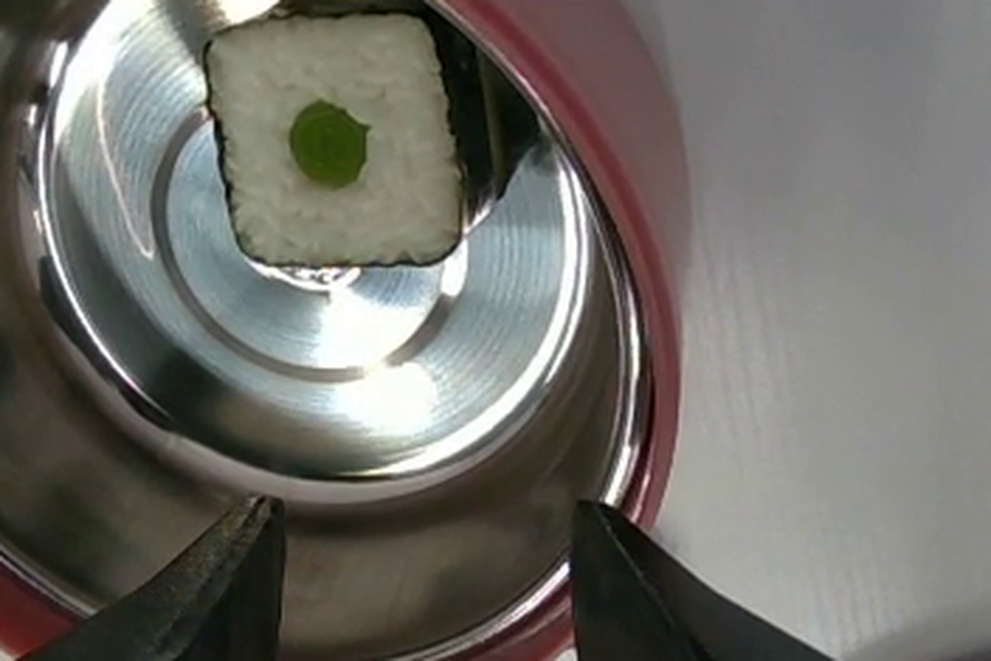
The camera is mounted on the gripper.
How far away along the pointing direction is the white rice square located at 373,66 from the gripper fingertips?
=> Around 6.6 centimetres forward.
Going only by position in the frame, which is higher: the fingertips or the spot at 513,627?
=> In the frame, the fingertips appear higher than the spot at 513,627.
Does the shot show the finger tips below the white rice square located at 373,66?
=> Yes.
